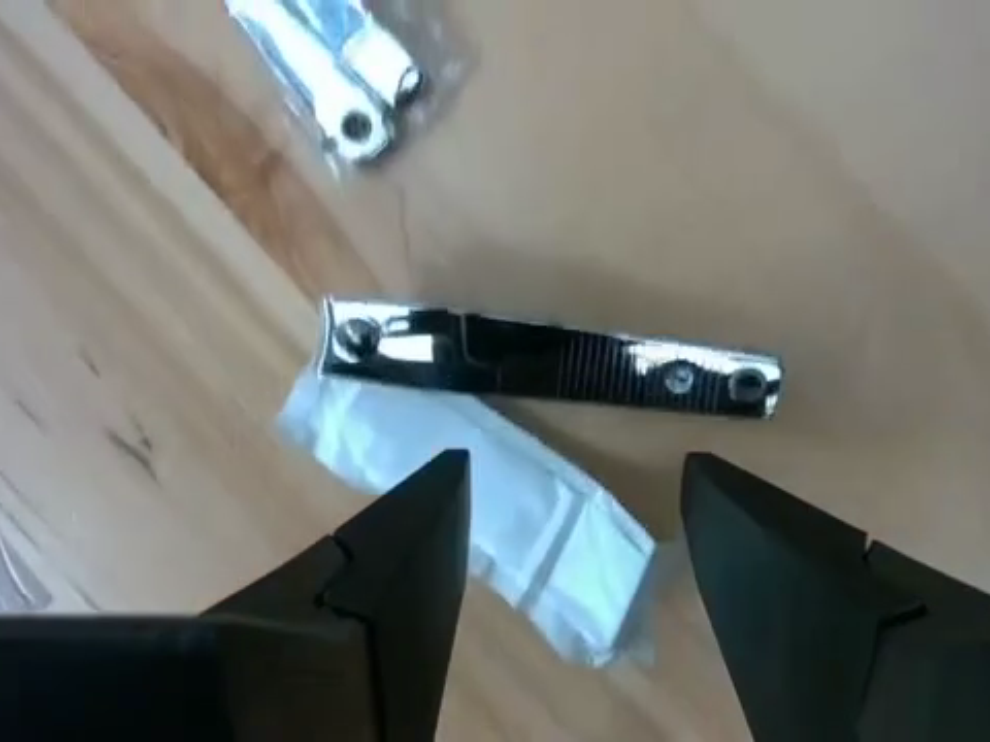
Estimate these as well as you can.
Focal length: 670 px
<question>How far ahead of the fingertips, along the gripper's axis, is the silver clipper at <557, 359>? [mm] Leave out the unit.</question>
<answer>15</answer>
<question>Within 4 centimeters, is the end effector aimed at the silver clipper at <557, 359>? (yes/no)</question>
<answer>Yes</answer>
